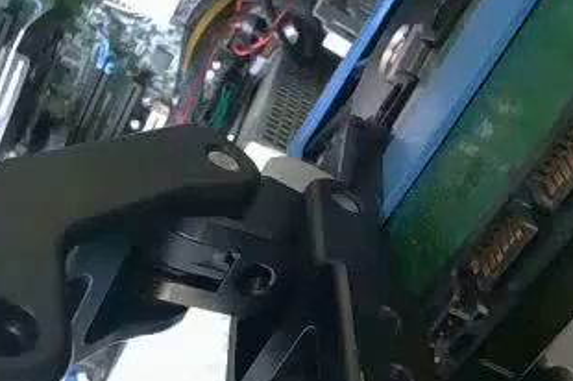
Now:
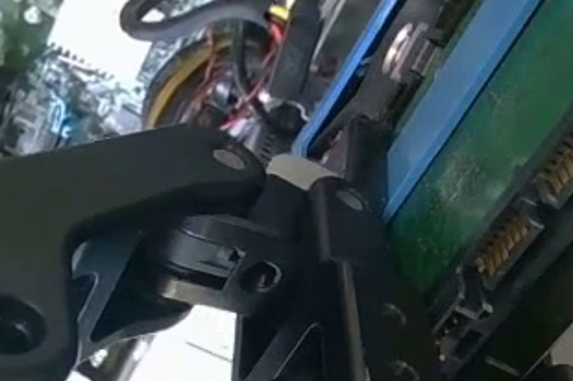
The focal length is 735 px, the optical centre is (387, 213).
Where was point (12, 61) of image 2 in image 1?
[63, 5]
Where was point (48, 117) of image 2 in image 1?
[92, 56]
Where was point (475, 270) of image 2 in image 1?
moved
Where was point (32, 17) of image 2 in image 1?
out of view
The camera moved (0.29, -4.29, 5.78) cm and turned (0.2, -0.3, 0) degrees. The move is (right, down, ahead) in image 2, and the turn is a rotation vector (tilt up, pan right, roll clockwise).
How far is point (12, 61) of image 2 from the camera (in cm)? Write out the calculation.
Match in image 1: (63, 5)
Lens distortion: small
Without the rotation = (63, 5) rotated by (-0.2, 0.3, 0) degrees = (68, 8)
Disparity in x = 68 - 12 = 56 px
Pixels from centre = 68 - 387 = -319 px
Depth = (focal length * move right - pixels from centre * move ahead) / disparity = (735 * 0.29 - (-319) * 5.78) / 56 = (213.15 - (-1843.82)) / 56 = 2056.97 / 56 = 36.7 cm
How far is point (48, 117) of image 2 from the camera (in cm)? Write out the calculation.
Match in image 1: (92, 56)
Lens distortion: small
Without the rotation = (92, 56) rotated by (-0.2, 0.3, 0) degrees = (97, 59)
Disparity in y = 59 - 117 = -58 px
Pixels from centre = 59 - 213 = -154 px
Depth = (focal length * move down - pixels from centre * move ahead) / disparity = (735 * (-4.29) - (-154) * 5.78) / (-58) = (-3153.15 - (-890.12)) / (-58) = -2263.03 / (-58) = 39.0 cm
